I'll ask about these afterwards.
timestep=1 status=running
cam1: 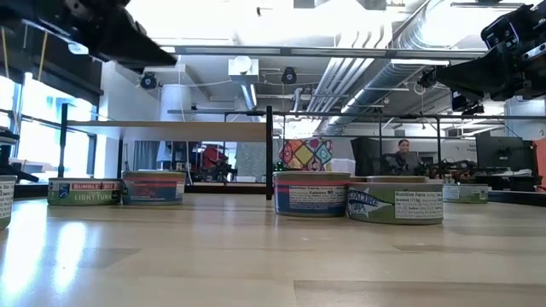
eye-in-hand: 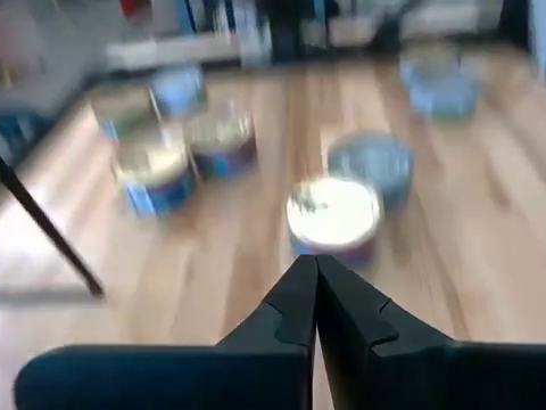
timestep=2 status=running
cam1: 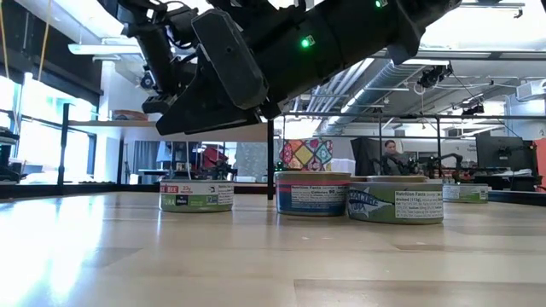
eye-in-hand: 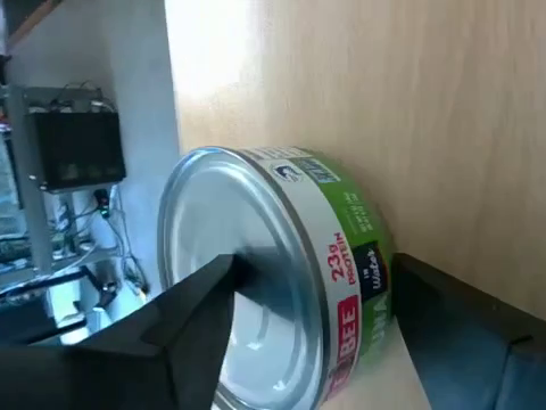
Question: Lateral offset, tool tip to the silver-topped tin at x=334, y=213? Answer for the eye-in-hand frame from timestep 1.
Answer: Roughly 1.2 inches to the right.

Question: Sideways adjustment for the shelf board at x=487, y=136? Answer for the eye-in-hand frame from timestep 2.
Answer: Roughly 1.5 inches to the right.

